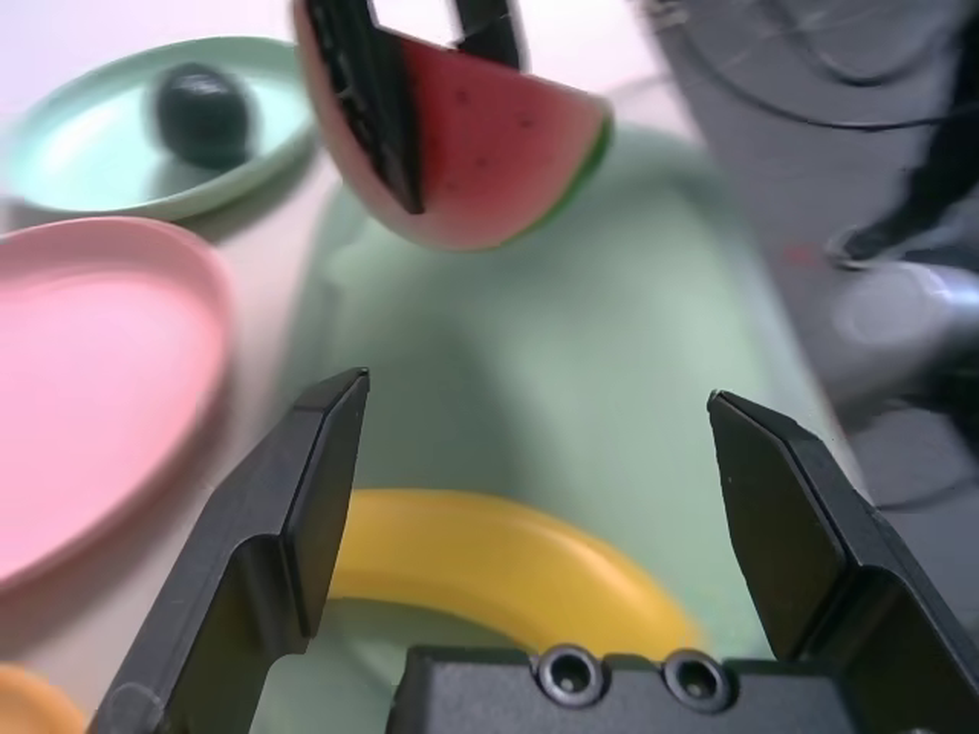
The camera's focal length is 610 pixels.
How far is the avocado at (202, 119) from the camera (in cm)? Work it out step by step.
Physical size ≈ 5.4 cm
Opposite edges: (202, 64), (202, 167)
Apparent size = 167 - 64 = 103 px
Depth = focal length × physical size / apparent size = 610 × 5.4 / 103 = 32.0 cm
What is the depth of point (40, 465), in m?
0.237
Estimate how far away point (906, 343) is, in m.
0.418
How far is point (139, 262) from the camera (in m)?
0.293
